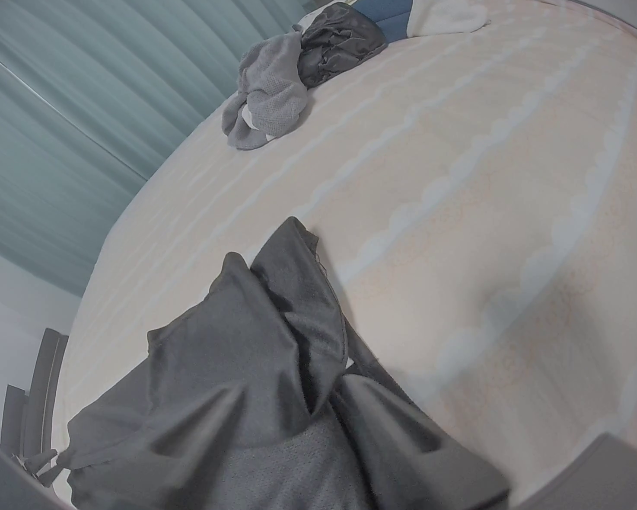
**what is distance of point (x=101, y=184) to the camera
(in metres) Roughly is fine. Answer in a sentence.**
It's 1.10 m away.

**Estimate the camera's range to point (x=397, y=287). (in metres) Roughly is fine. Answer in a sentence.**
Point (x=397, y=287) sits about 0.12 m away.

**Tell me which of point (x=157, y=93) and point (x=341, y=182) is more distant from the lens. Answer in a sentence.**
It's point (x=157, y=93).

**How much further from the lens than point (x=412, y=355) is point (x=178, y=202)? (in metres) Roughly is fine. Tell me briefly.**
Approximately 0.30 m.

